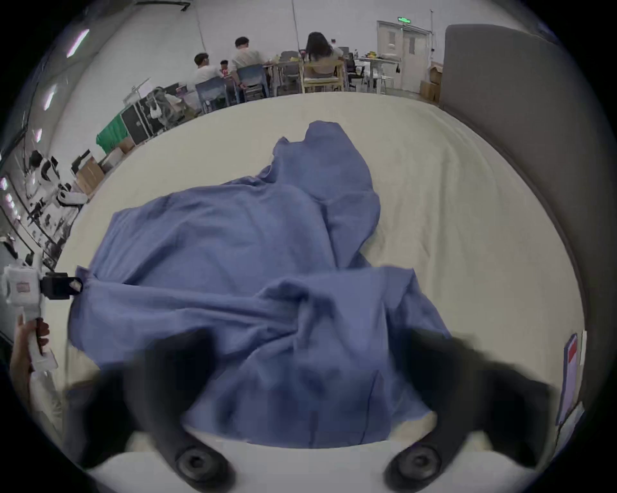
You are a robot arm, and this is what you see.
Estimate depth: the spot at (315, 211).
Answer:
~23.0 centimetres.
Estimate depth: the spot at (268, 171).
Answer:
~26.3 centimetres.
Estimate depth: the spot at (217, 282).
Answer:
~21.2 centimetres.
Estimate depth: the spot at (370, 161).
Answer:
~27.0 centimetres.
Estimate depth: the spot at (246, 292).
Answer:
~19.9 centimetres.
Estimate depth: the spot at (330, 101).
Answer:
~53.7 centimetres.
